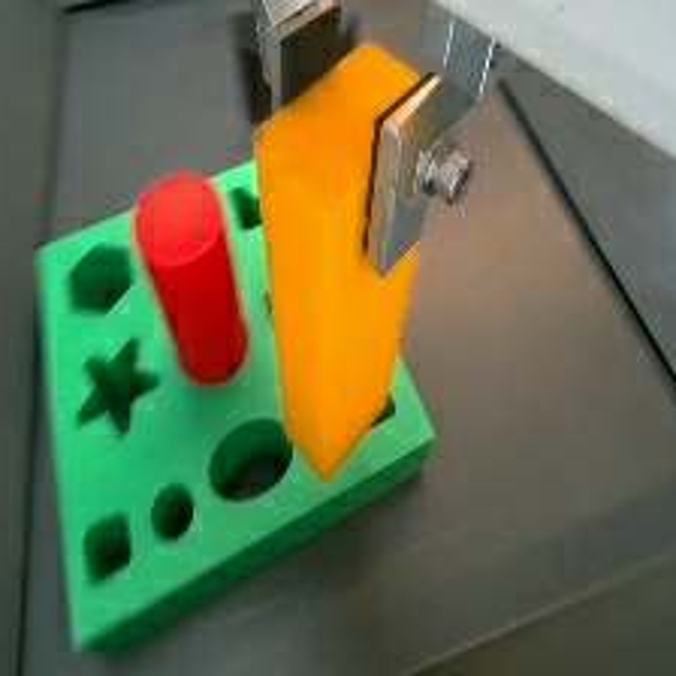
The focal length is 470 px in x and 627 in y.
With the gripper opened to 28mm, will the red cylinder at (179, 221) fit between the fingers? Answer yes or no.
no
Compute the depth of the orange-yellow bar at (336, 324) in camera coordinates. Measure in millimeters.
159mm
So how far away from us is the red cylinder at (179, 221) in this picture? Measure in millimeters.
254mm
